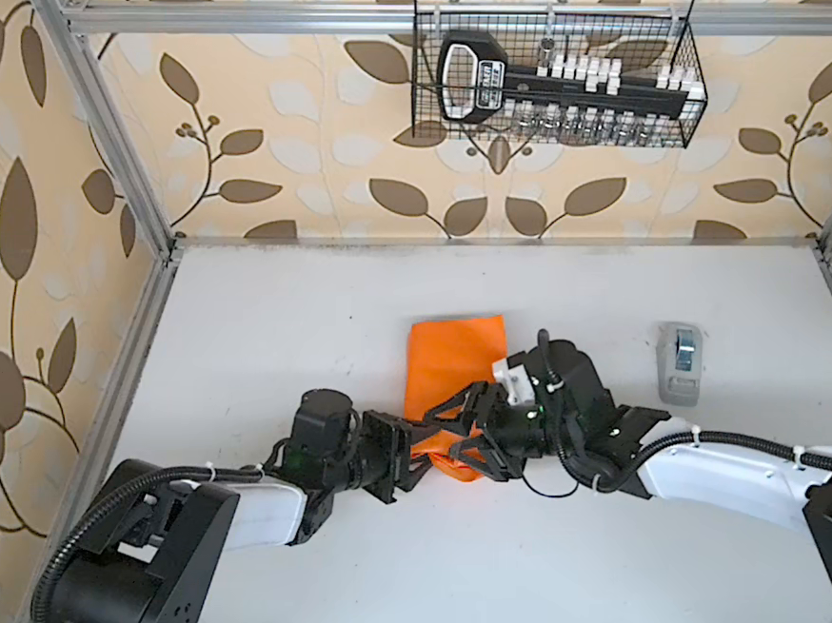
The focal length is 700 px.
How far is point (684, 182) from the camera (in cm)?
116.3
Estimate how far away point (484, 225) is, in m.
1.242
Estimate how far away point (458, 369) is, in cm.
97.0
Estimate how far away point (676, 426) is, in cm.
66.0
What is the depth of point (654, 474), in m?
0.632
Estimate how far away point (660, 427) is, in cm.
65.8
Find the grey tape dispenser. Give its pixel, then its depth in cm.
(678, 344), 102.1 cm
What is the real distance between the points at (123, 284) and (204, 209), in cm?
20.8
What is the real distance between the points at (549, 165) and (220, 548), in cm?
81.9
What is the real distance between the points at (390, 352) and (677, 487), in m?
0.512
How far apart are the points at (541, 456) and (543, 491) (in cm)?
3.8
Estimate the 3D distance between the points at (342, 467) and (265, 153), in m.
0.572
